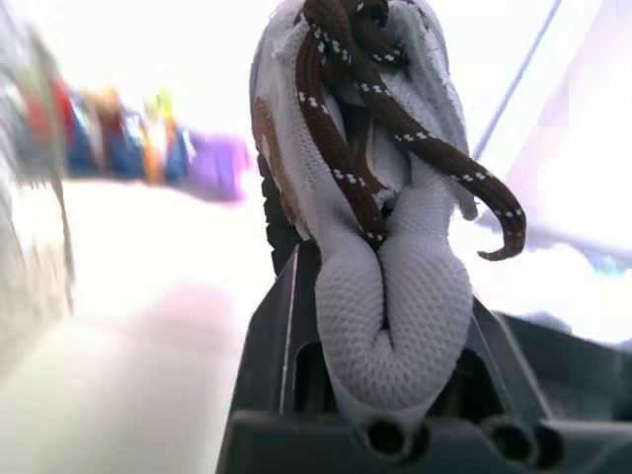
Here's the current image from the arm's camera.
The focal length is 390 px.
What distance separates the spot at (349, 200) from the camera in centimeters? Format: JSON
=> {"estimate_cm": 6.8}
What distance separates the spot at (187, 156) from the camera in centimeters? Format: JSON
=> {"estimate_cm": 45.8}
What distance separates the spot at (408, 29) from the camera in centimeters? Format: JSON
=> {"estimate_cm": 7.9}
